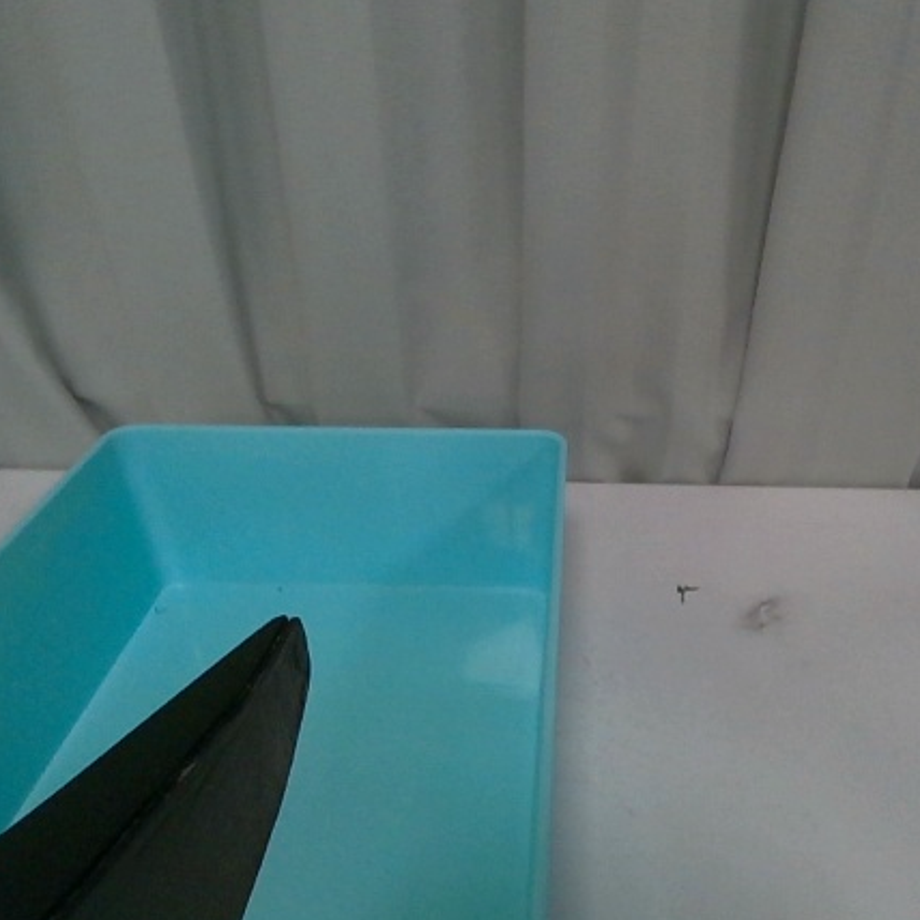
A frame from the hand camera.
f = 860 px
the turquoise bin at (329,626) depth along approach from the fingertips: 0.276 m
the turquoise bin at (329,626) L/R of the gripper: left
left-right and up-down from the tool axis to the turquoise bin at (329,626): left by 0.135 m, down by 0.250 m
